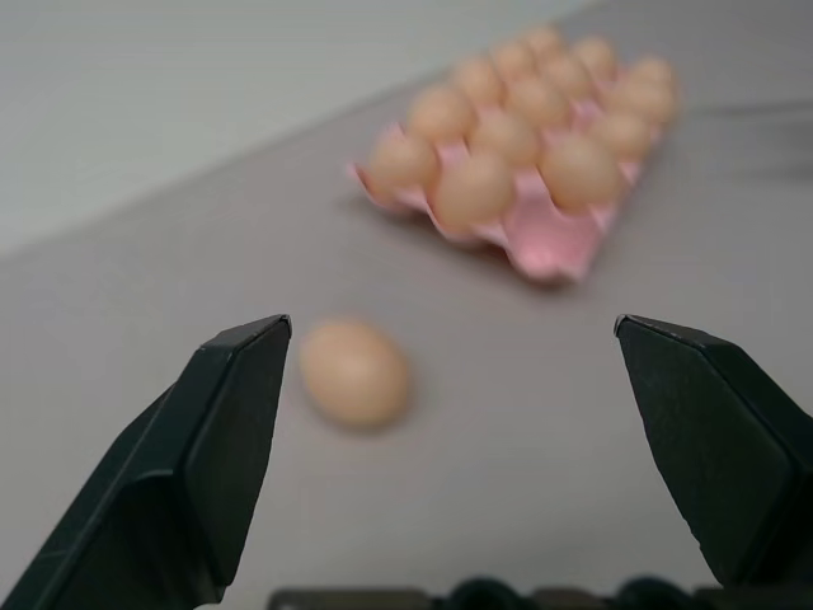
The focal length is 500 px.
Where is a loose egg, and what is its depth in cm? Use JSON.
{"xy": [355, 371], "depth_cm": 18.7}
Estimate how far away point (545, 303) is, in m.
0.256
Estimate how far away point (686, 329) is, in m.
0.087
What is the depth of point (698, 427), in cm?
7.7
